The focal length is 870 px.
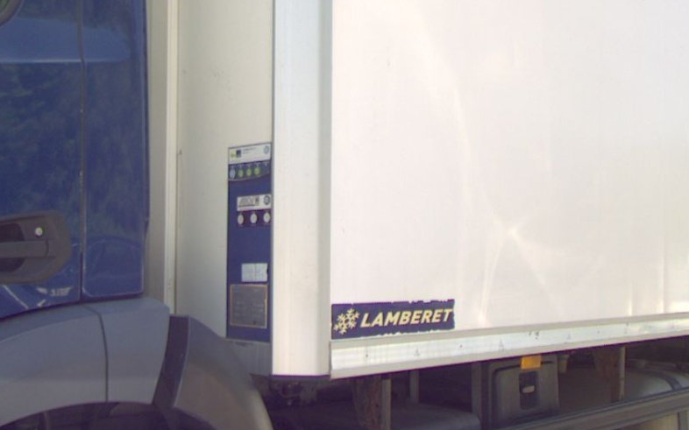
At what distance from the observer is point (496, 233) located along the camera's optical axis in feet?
10.0

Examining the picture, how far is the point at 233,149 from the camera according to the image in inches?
109

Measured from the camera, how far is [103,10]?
204cm

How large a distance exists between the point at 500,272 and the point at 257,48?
3.66 ft

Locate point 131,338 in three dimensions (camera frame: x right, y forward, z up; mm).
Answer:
(-688, 2744, -385)

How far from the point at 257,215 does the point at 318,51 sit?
1.70 ft

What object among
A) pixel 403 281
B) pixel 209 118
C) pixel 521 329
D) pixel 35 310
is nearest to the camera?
pixel 35 310

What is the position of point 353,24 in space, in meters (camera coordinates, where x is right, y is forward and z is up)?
(0.02, 2.49, 0.51)

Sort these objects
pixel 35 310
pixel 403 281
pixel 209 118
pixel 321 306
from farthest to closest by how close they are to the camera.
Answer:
pixel 209 118 → pixel 403 281 → pixel 321 306 → pixel 35 310

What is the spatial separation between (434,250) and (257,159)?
24.7 inches

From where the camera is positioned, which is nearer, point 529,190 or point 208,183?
point 208,183

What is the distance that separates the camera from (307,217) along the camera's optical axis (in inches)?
96.1

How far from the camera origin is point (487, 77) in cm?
305

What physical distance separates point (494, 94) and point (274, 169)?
2.95ft

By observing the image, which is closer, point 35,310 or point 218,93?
point 35,310

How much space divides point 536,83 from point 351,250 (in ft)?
3.81

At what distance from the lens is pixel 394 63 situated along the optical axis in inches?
103

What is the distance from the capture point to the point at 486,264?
3.00 m

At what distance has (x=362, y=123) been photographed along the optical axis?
2578mm

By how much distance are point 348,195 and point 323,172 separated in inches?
4.0

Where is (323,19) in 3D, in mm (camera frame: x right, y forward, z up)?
(-61, 2464, 522)

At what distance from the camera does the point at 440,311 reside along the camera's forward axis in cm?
276
